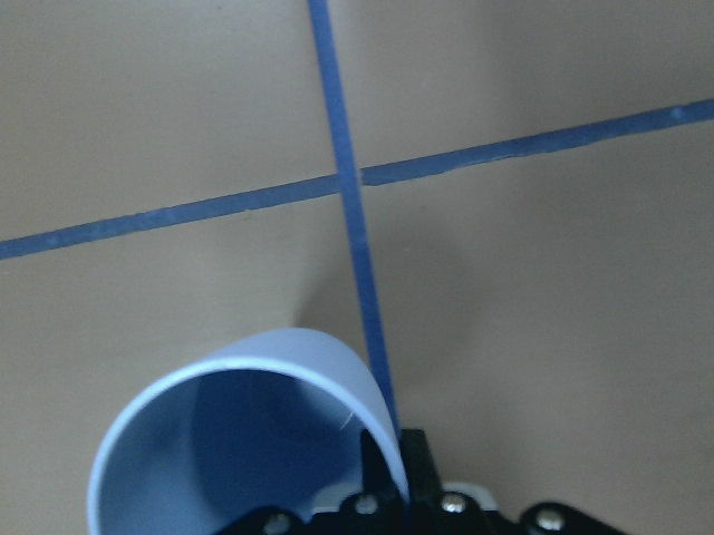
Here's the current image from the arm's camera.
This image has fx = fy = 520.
Judge whether pixel <93, 266> lies more than 200 millimetres away from the camera. Answer: Yes.
What is the distance between pixel <93, 266> and pixel <52, 163>, measured point to point? (in mm) Answer: 61 millimetres.
What's the camera's distance to pixel <370, 516>? (in mm) Answer: 108 millimetres.
Find the depth of pixel <592, 164>. (in mm) Answer: 260 millimetres.
What is the depth value of pixel <179, 284>? (in mm) Answer: 279 millimetres.
